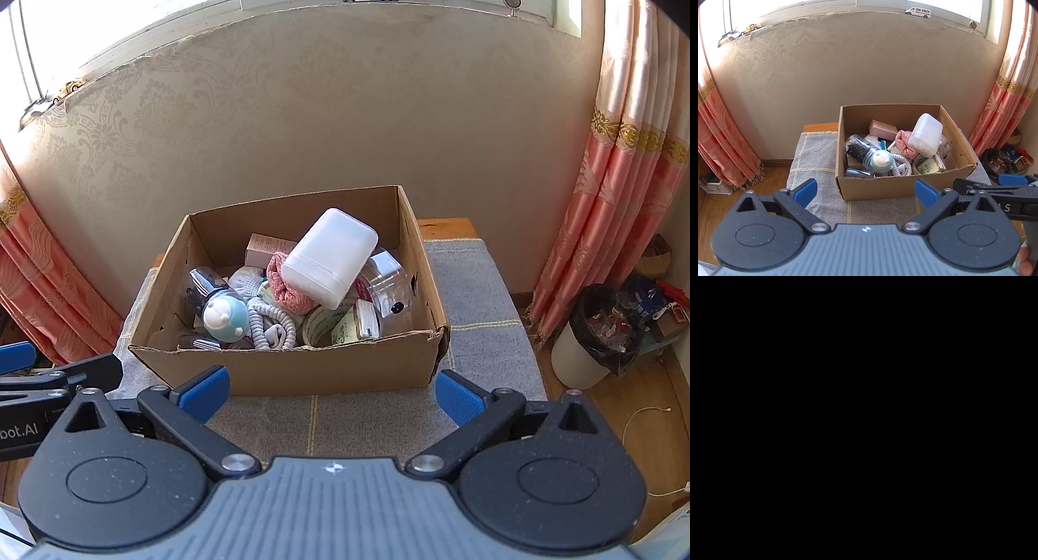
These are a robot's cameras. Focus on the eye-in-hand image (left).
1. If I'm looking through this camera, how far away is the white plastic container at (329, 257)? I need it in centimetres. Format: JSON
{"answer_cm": 29.3}
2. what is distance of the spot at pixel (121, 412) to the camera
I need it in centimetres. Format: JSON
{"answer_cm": 7.3}
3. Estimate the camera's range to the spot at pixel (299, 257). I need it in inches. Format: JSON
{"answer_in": 11.5}
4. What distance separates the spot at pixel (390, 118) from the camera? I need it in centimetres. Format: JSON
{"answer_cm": 56.4}
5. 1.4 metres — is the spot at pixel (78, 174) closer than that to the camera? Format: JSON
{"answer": true}
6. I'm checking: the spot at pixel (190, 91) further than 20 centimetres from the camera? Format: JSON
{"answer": true}
